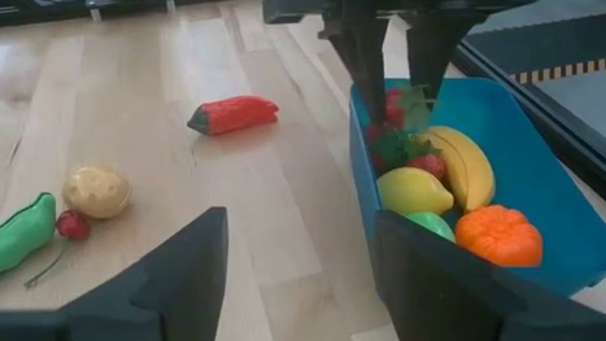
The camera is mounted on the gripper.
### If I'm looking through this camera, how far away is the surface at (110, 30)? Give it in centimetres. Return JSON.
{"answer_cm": 55.2}

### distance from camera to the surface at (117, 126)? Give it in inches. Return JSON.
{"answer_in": 15.9}

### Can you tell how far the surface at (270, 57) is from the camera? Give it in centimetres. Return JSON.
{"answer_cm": 51.3}

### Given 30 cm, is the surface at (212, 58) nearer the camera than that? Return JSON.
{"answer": false}

